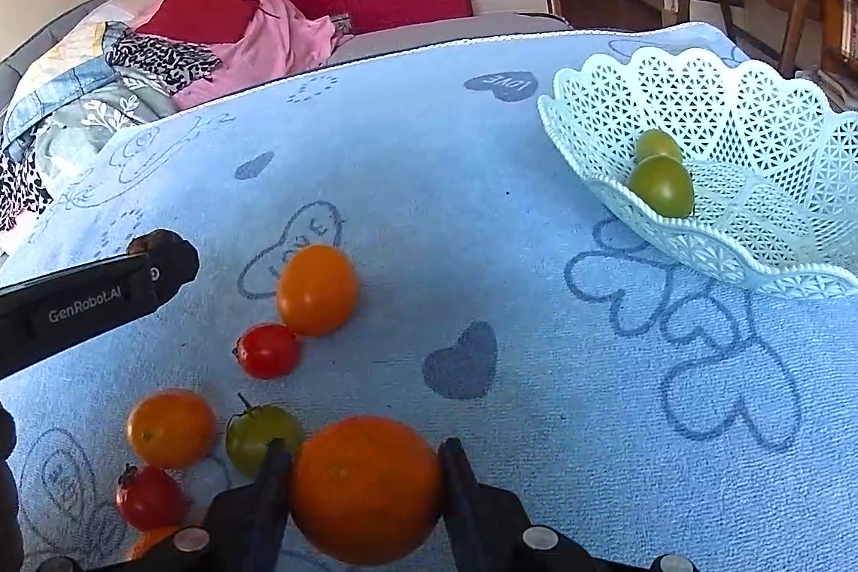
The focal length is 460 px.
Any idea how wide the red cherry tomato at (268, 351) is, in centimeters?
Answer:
3.0 centimeters
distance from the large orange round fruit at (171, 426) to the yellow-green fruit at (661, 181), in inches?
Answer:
9.2 inches
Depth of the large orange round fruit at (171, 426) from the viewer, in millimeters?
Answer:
168 millimeters
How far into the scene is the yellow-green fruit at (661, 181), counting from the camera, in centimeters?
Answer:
17.0 centimeters
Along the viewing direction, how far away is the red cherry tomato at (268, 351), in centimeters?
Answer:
19.8 centimeters
